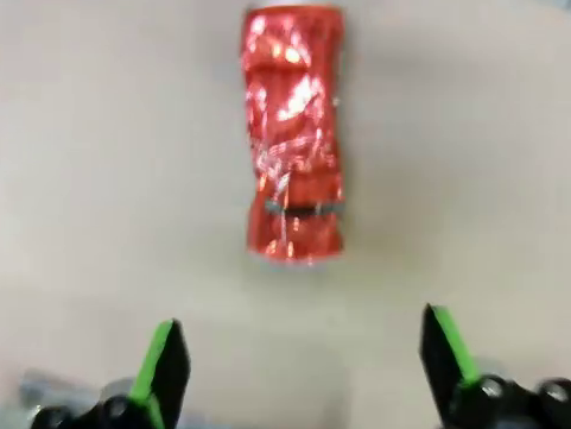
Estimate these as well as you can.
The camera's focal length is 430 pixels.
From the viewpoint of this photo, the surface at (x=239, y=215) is 25.5 cm away.
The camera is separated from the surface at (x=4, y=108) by 27.3 cm.
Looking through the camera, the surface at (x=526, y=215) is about 22.6 cm away.
